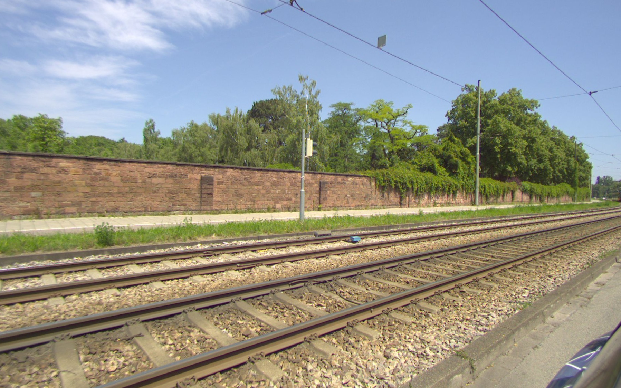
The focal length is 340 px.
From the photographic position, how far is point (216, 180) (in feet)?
48.8

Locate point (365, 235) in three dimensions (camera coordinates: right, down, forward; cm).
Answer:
(177, 130, 1115)

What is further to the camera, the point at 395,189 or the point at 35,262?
the point at 395,189

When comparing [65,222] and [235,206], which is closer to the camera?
[65,222]

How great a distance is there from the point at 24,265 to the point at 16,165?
6378mm

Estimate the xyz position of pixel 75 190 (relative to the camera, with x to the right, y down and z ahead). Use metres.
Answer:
(-7.99, -0.12, 11.43)

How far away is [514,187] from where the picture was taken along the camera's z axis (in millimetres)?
41734

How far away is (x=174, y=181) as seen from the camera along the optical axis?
1368 cm

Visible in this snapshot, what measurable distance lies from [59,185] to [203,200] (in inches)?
198

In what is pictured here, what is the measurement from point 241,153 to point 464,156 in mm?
27065

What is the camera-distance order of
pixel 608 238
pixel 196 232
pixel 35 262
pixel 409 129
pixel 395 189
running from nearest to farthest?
pixel 35 262
pixel 196 232
pixel 608 238
pixel 395 189
pixel 409 129

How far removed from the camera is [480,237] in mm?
11878

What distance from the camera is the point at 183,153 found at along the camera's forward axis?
6317 cm

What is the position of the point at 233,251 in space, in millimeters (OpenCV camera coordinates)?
(-1803, 1287, 7966)

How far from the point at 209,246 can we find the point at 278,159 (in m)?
30.1

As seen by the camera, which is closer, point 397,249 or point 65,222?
point 397,249

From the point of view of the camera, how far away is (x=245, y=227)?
9715 mm

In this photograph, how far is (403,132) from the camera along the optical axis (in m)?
45.7

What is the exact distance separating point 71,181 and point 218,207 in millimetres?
5472

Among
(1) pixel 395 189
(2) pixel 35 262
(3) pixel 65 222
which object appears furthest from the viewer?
(1) pixel 395 189

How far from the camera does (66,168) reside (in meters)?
11.3

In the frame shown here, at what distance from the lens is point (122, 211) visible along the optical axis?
12408 millimetres

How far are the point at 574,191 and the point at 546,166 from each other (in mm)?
14737
